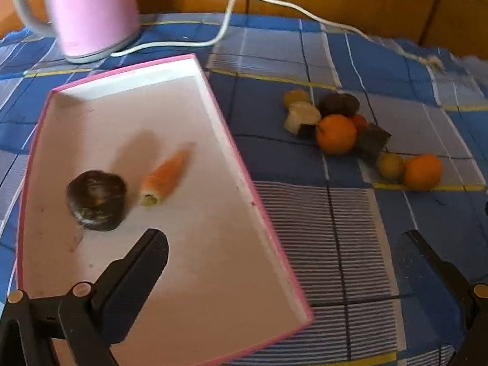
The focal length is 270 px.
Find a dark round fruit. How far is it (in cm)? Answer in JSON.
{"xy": [95, 200], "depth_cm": 16.1}
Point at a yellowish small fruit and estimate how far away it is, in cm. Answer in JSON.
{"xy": [390, 165], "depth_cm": 24.4}
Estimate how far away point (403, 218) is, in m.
0.224
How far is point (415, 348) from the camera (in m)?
0.142
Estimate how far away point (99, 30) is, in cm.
30.1
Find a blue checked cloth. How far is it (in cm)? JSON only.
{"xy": [373, 71], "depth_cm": 39.7}
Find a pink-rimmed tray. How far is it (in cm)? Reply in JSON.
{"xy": [258, 208], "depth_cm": 17.6}
